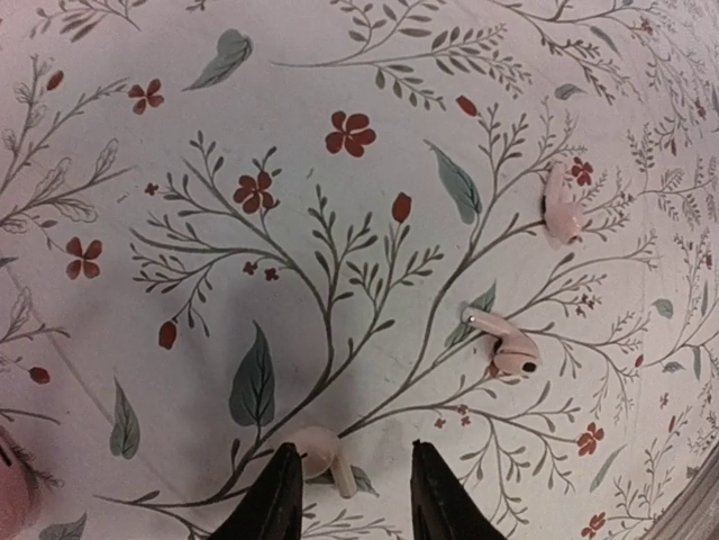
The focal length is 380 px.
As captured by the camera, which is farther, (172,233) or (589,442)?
(589,442)

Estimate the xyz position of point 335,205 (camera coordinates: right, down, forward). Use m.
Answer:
(-0.006, -0.018, 0.117)

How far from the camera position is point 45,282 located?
0.092 meters

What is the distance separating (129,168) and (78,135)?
0.024 metres

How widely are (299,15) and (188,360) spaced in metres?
0.121

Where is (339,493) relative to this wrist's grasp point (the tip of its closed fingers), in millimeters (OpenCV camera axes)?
(-6, 25, 20)

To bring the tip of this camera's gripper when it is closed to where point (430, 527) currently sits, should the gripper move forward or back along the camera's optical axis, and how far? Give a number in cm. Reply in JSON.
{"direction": "back", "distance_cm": 2.4}

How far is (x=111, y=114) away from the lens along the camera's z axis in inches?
3.90

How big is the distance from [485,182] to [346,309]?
6.7 cm

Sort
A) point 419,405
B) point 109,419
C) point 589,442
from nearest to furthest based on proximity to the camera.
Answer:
1. point 109,419
2. point 419,405
3. point 589,442

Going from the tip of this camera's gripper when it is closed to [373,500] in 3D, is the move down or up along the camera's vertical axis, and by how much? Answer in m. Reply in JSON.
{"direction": "down", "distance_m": 0.030}

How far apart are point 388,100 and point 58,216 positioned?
0.377 feet

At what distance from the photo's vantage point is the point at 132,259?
3.96 inches

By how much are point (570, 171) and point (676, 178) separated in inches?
4.11

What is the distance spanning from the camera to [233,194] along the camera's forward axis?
10.9 centimetres

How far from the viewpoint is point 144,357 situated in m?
0.101

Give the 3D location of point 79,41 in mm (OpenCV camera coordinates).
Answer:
(-98, -79, 95)

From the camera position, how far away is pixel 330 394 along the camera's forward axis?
114mm

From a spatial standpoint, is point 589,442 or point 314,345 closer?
point 314,345

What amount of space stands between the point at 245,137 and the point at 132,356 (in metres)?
0.075

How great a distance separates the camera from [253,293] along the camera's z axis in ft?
0.360

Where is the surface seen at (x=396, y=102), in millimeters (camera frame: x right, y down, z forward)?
(14, -55, 123)

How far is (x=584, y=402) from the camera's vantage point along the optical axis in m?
0.142

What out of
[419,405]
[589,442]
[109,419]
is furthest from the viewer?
[589,442]

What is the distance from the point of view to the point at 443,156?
0.127 meters

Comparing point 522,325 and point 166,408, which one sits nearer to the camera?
point 166,408

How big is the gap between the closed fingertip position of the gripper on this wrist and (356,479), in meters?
0.030
